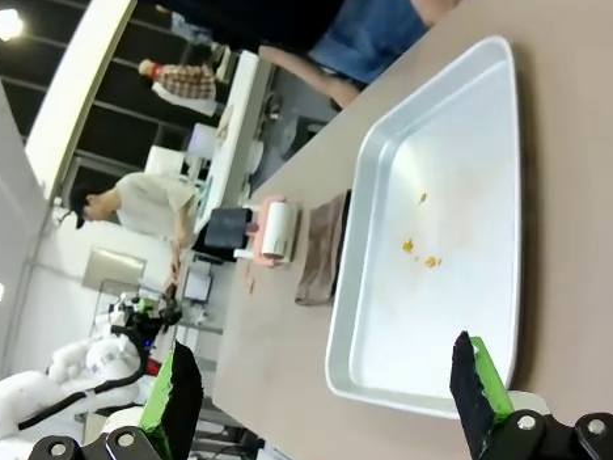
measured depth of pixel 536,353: 31.4 centimetres
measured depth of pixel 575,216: 31.1 centimetres
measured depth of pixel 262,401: 84.0 centimetres
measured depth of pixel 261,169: 388.6 centimetres
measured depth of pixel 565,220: 32.0 centimetres
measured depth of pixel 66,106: 512.7 centimetres
